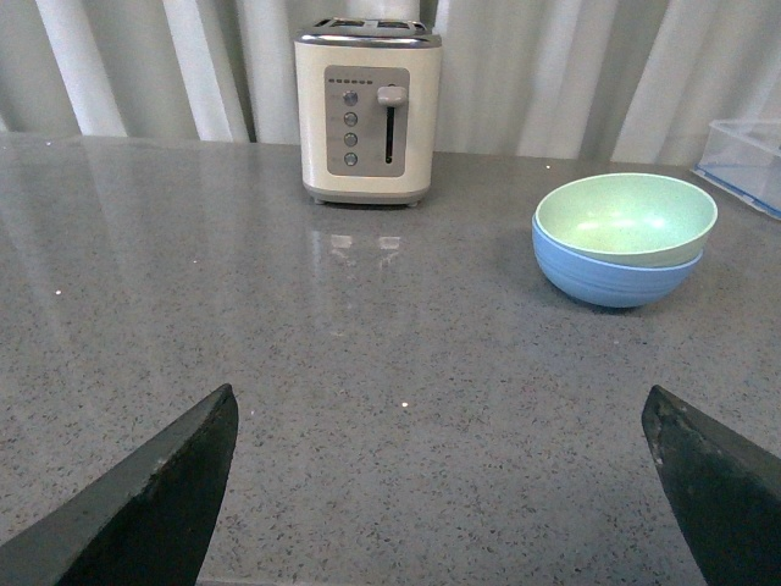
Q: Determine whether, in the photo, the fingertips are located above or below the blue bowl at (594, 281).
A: Below
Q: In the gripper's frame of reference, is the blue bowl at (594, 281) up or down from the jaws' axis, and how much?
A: Down: 10.6 cm
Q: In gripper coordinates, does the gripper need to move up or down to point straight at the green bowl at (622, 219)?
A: Down
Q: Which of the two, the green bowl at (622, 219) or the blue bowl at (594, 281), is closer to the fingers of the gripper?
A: The blue bowl
